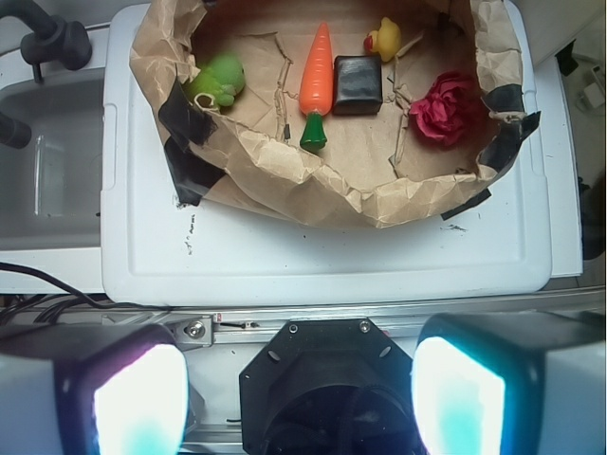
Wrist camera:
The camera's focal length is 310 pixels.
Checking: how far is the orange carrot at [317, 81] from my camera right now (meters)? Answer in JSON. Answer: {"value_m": 0.270}
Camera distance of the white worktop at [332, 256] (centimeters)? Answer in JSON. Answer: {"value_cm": 28.2}
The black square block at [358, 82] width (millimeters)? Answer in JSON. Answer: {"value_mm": 42}
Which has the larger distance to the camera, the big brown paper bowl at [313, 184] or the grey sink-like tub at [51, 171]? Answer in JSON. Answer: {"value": "grey sink-like tub"}
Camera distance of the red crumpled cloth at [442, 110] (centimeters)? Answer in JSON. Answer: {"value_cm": 25.8}
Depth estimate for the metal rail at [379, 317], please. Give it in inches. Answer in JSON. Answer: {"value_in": 11.0}
